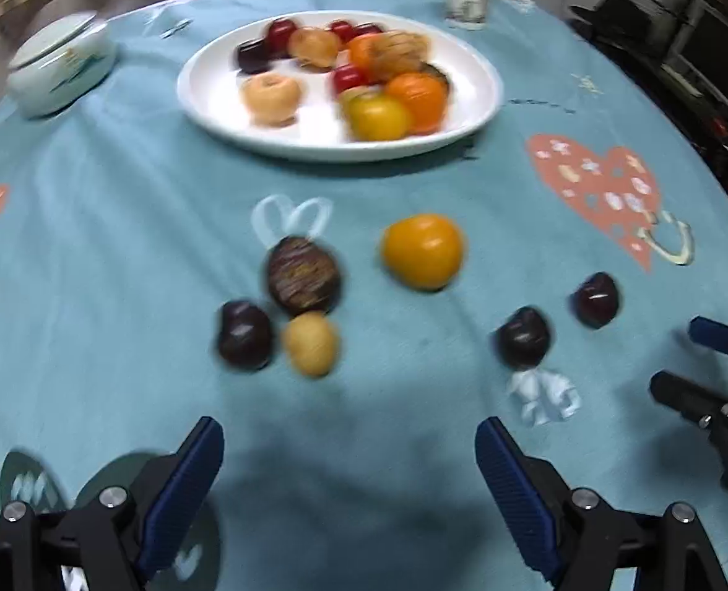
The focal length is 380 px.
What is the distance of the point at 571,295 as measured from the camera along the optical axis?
0.686ft

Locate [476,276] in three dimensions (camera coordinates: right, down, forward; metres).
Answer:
(0.063, -0.011, 0.206)

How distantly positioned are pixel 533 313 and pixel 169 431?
0.609 ft

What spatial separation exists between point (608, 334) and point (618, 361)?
18 millimetres

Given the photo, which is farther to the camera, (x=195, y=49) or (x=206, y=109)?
(x=195, y=49)

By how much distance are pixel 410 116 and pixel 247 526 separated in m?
0.25

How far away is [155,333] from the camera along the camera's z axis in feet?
0.57

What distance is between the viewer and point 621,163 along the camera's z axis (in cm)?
28.0

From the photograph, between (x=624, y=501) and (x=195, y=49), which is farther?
(x=195, y=49)

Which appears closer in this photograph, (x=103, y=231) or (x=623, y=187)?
(x=103, y=231)

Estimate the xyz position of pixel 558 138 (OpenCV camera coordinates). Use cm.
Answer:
(17.1, -14.0, 28.3)

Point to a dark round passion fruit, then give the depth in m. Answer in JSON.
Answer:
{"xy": [303, 274], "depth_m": 0.178}

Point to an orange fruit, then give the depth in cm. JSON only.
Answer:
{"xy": [423, 251], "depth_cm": 17.9}

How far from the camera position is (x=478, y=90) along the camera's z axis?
275mm

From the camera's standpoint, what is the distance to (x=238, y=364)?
16.0 centimetres

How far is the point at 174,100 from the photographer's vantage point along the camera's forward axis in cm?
26.9

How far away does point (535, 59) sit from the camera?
0.36 meters

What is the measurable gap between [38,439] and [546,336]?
0.893 feet

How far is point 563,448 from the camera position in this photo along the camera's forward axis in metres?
0.16

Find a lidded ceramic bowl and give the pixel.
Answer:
(60,65)

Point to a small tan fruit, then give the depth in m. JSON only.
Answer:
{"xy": [312, 344], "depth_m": 0.161}

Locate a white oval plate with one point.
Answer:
[225, 112]

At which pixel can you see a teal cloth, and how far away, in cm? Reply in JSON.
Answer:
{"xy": [101, 273], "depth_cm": 18.6}
